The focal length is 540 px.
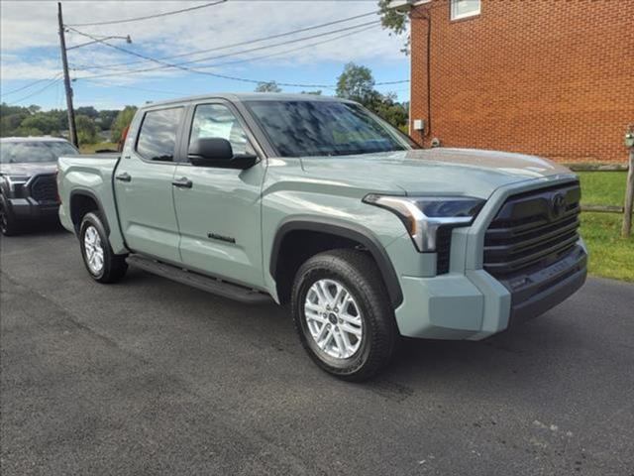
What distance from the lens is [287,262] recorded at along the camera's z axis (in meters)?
3.76

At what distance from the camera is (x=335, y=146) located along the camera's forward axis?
4.08 m

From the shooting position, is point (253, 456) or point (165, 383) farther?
point (165, 383)

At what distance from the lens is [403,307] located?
2.98 meters

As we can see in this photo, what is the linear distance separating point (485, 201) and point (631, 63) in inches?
524

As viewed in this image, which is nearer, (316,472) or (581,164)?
(316,472)

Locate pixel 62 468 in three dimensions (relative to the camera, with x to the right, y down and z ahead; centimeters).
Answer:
(-124, 112, 264)

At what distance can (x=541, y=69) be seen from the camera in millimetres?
14938

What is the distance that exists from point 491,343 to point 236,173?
7.33 ft

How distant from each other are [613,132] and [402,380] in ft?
44.1

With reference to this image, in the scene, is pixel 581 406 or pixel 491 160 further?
pixel 491 160

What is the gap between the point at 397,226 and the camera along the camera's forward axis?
2930mm

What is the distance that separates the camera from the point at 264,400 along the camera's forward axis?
3.27m

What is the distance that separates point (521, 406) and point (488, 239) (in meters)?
0.99

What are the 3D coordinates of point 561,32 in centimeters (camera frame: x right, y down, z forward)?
(645, -543, 1433)

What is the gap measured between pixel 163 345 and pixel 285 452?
5.94 ft

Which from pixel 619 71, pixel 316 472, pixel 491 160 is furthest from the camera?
pixel 619 71

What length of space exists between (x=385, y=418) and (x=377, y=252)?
3.03 ft

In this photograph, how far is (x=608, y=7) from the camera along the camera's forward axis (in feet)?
44.3

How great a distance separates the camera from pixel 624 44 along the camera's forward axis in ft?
44.2

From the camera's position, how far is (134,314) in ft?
16.2

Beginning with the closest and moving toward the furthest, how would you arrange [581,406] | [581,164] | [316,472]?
[316,472], [581,406], [581,164]

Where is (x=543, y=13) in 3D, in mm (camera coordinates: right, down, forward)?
(6054, -6001, 14500)
